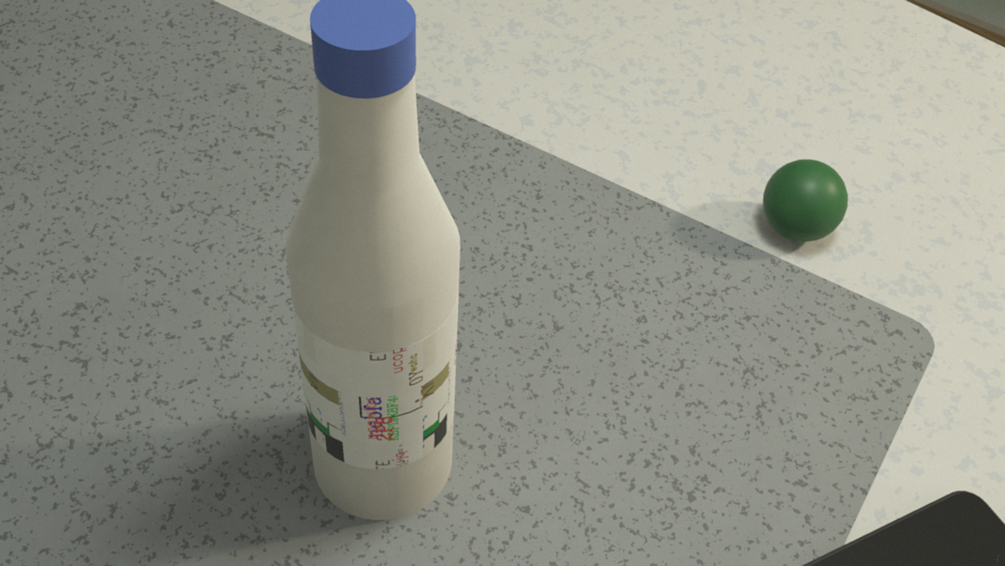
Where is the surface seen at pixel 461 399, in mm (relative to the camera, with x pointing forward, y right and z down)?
(519, -19, 53)

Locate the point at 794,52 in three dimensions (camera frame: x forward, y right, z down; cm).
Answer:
(70.7, 18.2, -14.4)

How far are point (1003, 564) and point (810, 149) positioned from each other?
264 mm

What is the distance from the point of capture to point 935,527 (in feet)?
1.570

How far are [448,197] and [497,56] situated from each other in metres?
0.127

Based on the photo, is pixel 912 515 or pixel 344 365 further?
pixel 912 515

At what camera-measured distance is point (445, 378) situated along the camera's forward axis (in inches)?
16.82

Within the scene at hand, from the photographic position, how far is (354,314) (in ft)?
1.229

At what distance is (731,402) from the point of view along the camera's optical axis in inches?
20.70

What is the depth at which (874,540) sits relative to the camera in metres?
0.473

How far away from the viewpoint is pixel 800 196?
1.864 feet

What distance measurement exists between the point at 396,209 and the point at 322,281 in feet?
0.121

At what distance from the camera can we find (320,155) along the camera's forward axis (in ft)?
1.161

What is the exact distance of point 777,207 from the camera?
1.892 feet

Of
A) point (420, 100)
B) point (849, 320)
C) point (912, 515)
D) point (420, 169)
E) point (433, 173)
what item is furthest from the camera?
point (420, 100)

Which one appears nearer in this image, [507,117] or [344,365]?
[344,365]

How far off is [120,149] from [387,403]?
28.5 centimetres
